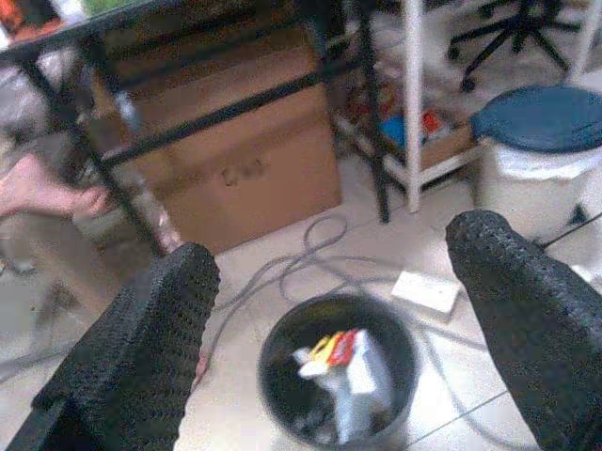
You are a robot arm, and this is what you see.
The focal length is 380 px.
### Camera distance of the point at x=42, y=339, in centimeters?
101.5 cm

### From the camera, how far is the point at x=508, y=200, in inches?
32.9 in

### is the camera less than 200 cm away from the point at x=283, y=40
Yes

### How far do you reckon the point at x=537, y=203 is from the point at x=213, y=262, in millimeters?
868 mm

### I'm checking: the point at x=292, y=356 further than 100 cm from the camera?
No

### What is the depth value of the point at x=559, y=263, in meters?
0.070 m

